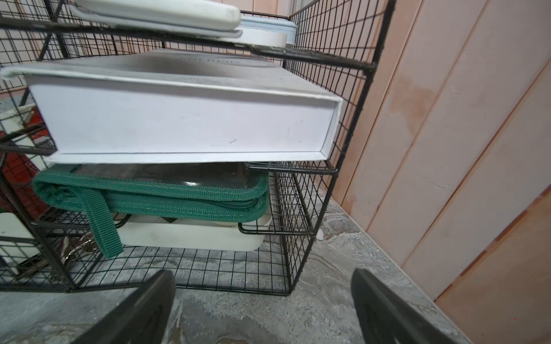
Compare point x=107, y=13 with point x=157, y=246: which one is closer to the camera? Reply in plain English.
Point x=107, y=13 is closer to the camera.
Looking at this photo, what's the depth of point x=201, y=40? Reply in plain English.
Estimated at 0.106 m.
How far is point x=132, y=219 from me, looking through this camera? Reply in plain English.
Estimated at 0.193 m.
